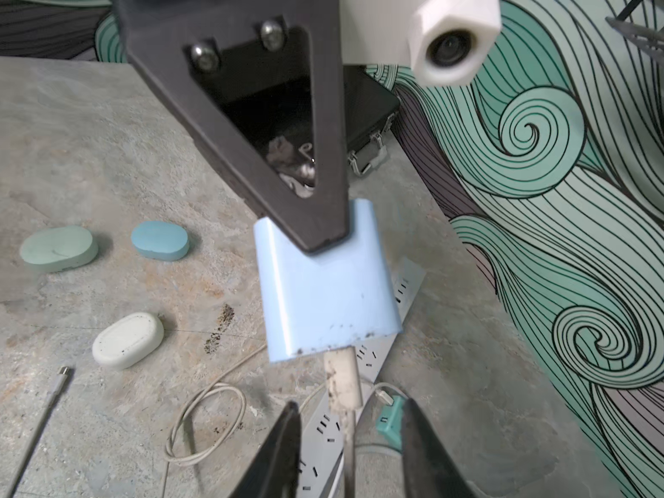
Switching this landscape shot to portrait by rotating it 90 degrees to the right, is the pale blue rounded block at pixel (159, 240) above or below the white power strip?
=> Above
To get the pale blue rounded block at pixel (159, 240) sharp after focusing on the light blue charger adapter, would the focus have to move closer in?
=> No
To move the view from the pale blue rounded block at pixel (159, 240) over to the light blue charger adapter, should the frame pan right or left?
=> Right
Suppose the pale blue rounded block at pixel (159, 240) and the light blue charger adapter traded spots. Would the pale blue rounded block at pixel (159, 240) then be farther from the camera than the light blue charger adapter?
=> No
